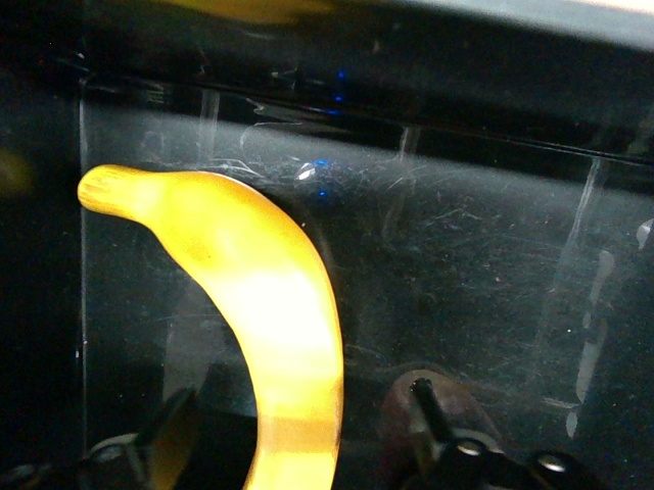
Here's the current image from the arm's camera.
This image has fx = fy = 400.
From the camera's viewpoint, the closer of the banana located at (277, 315) and the spot at (542, 304) is the banana located at (277, 315).
From the camera's viewpoint, the closer of the spot at (49, 458) and the spot at (328, 408) is the spot at (328, 408).
From the camera's viewpoint, the closer of the spot at (227, 46) and the spot at (352, 361) is the spot at (227, 46).
The depth at the spot at (20, 369) is 14.0 centimeters.
